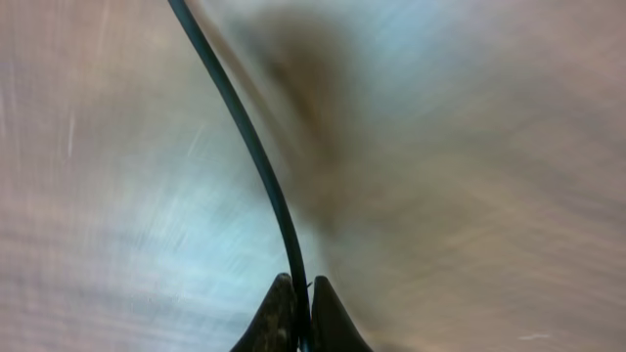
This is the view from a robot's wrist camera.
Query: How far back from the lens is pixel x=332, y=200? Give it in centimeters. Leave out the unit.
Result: 11.7
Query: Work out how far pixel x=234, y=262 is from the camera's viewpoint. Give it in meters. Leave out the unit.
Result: 0.126
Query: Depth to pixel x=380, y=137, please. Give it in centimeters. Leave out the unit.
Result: 11.0
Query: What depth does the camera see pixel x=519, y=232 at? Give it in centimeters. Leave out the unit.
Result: 12.1
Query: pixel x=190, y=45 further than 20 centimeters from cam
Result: no
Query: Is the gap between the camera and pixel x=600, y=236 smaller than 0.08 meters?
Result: no
